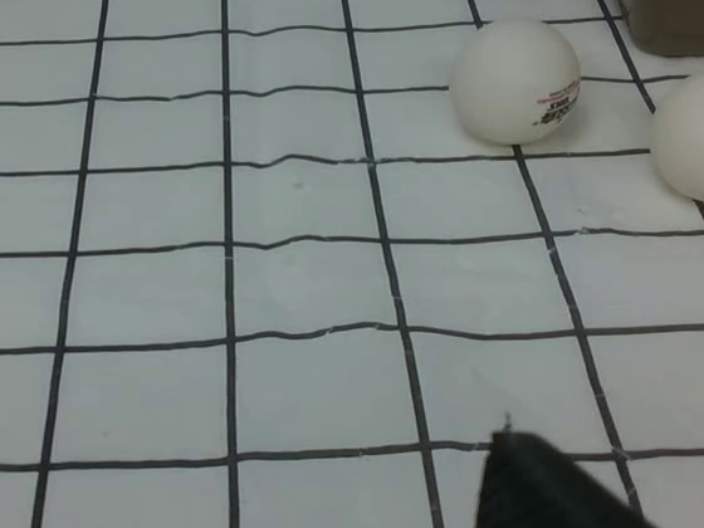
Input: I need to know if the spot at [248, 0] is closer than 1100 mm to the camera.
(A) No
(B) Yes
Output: B
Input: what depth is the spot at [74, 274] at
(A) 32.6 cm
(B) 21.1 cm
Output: A
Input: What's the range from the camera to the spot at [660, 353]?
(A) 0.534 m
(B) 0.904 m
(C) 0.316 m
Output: C
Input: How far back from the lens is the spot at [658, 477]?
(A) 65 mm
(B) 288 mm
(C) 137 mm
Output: B
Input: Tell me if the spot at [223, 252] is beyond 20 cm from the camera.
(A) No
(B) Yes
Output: B
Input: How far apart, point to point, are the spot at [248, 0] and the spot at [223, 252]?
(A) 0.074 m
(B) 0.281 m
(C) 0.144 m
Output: C
